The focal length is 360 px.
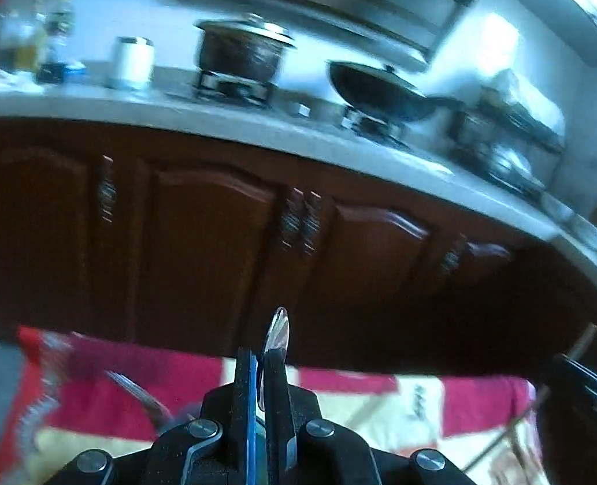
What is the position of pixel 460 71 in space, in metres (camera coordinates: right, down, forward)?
(0.636, -0.662, 1.162)

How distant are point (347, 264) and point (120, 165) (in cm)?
55.3

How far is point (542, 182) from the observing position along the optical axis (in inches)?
48.99

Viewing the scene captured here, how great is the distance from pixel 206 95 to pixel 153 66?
0.425 meters

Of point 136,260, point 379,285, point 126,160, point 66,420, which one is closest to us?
point 66,420

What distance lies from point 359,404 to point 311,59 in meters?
1.071

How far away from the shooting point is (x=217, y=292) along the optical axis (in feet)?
2.726

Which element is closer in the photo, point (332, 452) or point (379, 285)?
point (332, 452)

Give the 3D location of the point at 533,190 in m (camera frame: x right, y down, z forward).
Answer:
(0.963, -0.232, 1.218)

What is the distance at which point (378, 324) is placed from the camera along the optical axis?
37.86 inches

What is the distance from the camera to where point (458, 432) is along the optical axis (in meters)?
0.469

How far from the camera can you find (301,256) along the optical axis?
81.6cm

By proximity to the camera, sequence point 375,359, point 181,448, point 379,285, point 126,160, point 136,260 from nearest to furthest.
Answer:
point 181,448
point 126,160
point 136,260
point 379,285
point 375,359

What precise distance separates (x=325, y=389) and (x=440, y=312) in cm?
66.0

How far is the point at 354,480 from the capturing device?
0.191 feet

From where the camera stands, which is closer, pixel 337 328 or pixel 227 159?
pixel 227 159

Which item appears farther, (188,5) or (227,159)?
(188,5)

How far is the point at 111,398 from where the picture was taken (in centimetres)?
35.2

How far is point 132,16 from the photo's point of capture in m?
0.917

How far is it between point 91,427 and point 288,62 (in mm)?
1156

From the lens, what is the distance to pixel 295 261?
819 mm

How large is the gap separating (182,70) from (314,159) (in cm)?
65.8

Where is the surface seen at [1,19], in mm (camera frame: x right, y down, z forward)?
(-833, -704, 614)
